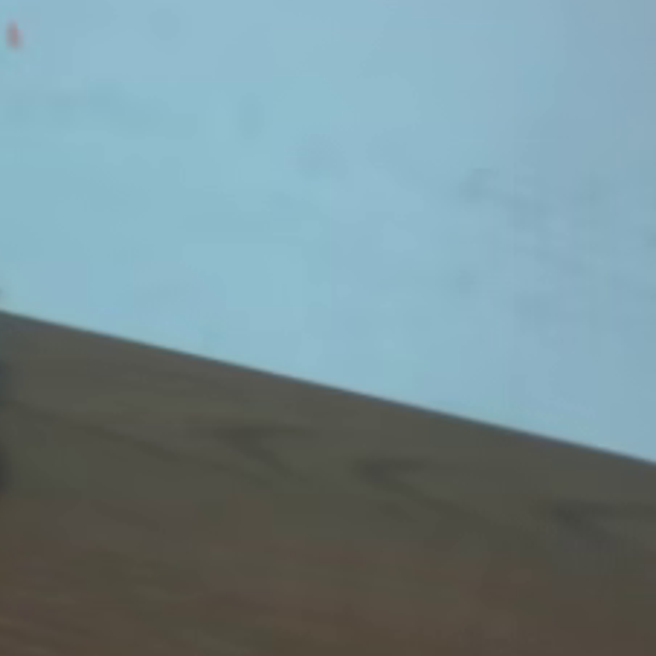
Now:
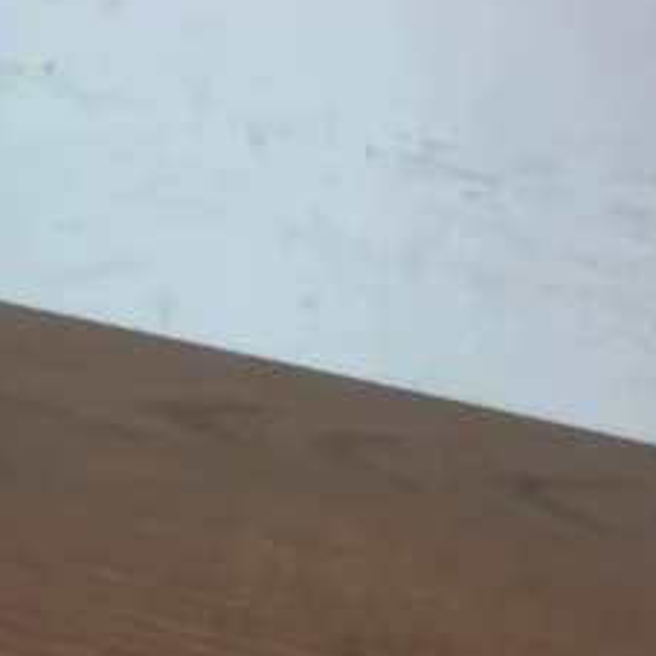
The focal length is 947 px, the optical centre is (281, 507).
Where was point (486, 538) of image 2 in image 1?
[528, 564]
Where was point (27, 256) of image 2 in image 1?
[75, 278]
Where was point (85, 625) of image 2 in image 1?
[129, 644]
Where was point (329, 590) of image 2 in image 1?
[371, 614]
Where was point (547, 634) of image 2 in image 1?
out of view
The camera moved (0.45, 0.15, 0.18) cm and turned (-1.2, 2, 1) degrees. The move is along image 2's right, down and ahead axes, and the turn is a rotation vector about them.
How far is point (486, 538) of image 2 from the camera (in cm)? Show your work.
Match in image 1: (528, 564)
Lens distortion: small
Without the rotation = (528, 564) rotated by (1.2, -2, -1) degrees = (494, 540)
Parallax in x = 494 - 486 = 8 px, too small to triangulate
Depth by eye ≈ 48.6 cm
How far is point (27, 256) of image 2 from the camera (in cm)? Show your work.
Match in image 1: (75, 278)
Lens distortion: small
Without the rotation = (75, 278) rotated by (1.2, -2, -1) degrees = (35, 259)
Parallax in x = 35 - 27 = 8 px, too small to triangulate
Depth by eye ≈ 58.7 cm
